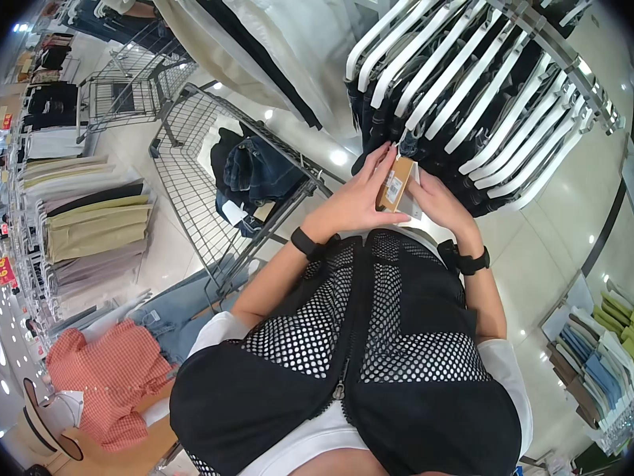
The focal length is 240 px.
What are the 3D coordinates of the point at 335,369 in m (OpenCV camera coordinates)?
(0.017, 0.120, 0.200)

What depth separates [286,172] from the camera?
70.9cm

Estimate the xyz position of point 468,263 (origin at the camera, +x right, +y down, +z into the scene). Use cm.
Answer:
(24.9, 4.0, 34.4)

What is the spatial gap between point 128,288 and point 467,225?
2.868m

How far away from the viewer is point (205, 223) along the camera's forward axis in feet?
2.960

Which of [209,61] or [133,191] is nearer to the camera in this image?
[209,61]

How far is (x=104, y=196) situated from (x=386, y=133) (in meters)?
2.103

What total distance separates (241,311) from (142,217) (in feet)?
5.788

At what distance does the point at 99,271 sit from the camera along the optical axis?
135.8 cm

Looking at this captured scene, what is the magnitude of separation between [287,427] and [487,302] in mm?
366

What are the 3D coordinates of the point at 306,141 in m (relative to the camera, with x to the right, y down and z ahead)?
(-0.060, -0.576, 1.375)

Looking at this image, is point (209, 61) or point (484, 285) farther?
point (209, 61)

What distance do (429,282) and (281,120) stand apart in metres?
1.502

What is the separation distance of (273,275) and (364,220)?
7.05 inches

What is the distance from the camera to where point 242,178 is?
779 millimetres

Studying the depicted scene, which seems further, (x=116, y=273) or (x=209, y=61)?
(x=116, y=273)

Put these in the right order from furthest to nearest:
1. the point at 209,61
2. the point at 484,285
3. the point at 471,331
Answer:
the point at 209,61
the point at 484,285
the point at 471,331

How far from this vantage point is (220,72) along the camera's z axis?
0.620 m

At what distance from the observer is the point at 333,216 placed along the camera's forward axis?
410mm

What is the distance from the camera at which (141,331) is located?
0.638 meters

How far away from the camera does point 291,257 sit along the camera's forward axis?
0.417m

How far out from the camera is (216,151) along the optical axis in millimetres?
1007

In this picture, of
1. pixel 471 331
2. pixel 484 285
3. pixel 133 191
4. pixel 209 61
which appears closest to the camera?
pixel 471 331
